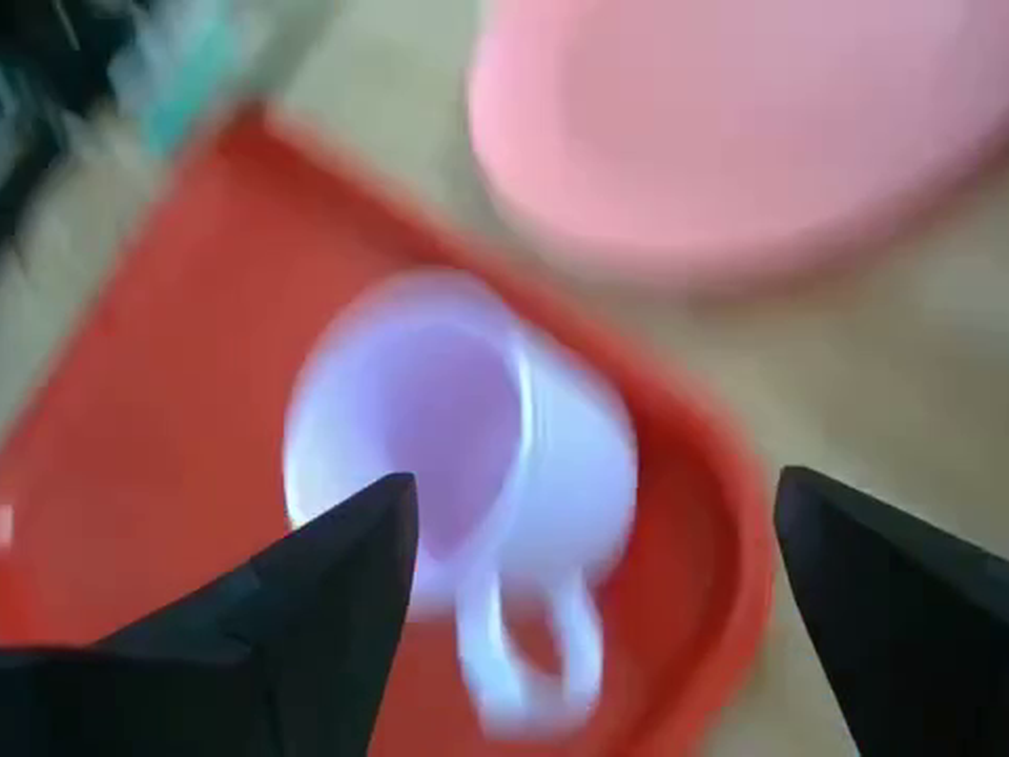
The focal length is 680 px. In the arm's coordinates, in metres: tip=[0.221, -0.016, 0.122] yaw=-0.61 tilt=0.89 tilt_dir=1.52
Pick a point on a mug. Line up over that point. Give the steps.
Mug: at (446, 474)
Going straight down, the gripper lands at: (799, 561)
Error right in the picture ≈ -0.102 m
Error up in the picture ≈ 0.031 m
Picture right, in the arm's axes = (cos(yaw), sin(yaw)) = (cos(-0.61), sin(-0.61)) = (0.820, -0.573)
Picture up, in the arm's axes = (-sin(yaw), cos(yaw)) = (0.573, 0.820)
Move = error right × picture right + error up × picture up = -0.102 × (0.820, -0.573) + 0.031 × (0.573, 0.820) = (-0.066, 0.084) m
Target = tip + move = (0.221, -0.016) + (-0.066, 0.084) = (0.155, 0.068) m
Length of the move = √((-0.066)² + 0.084²) = 0.107 m
Lined up already (within 0.02 m)? 0.107 ≥ 0.02, so no
